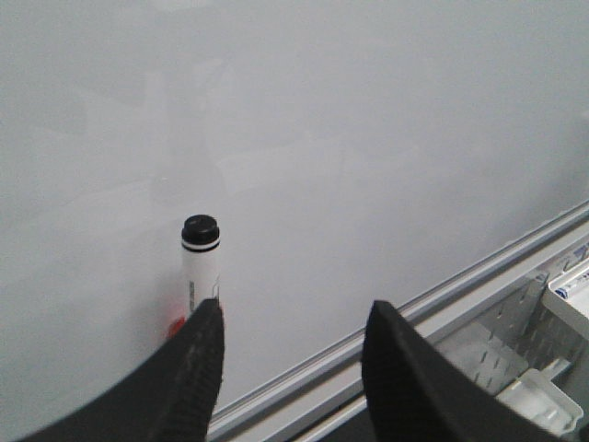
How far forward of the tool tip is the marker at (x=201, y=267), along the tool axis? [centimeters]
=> 6.6 centimeters
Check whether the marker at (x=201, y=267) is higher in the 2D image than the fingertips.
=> yes
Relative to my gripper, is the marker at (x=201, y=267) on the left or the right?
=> left
